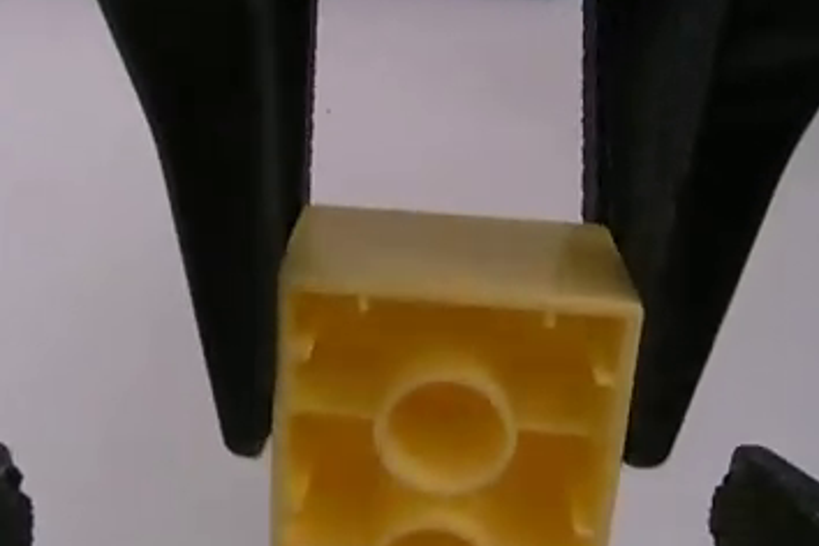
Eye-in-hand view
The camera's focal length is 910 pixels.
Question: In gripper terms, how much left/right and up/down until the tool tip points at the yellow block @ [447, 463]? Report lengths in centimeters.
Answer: 0.7cm right, 1.1cm up

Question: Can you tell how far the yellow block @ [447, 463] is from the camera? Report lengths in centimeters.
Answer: ~8.4cm

